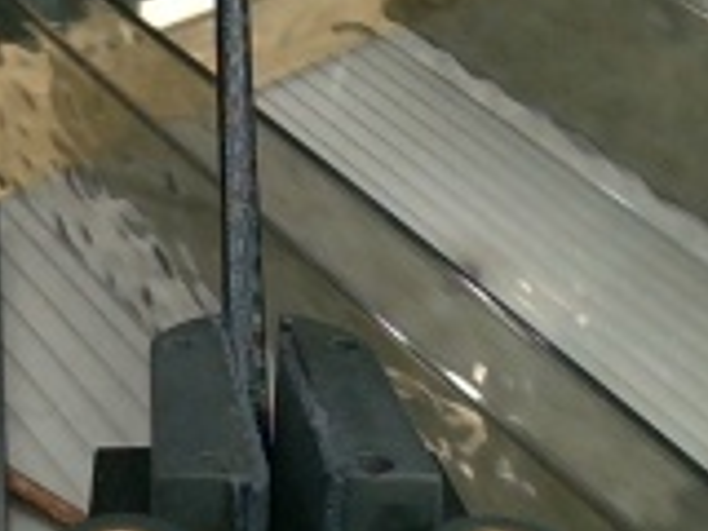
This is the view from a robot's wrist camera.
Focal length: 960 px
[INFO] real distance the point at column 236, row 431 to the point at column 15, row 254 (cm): 22.1
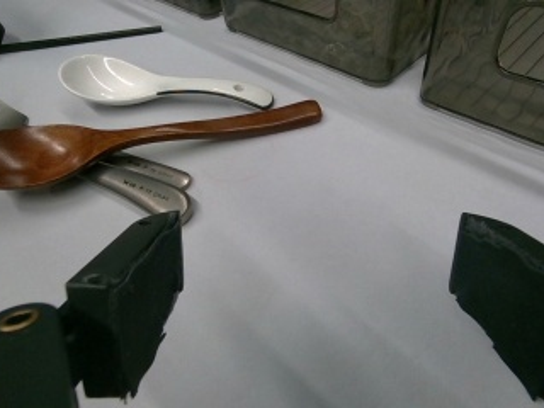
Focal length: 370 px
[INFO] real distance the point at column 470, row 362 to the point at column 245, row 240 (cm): 9.3
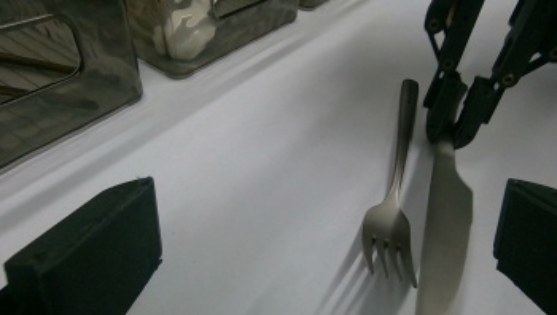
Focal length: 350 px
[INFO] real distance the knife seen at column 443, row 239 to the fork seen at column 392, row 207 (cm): 2.8
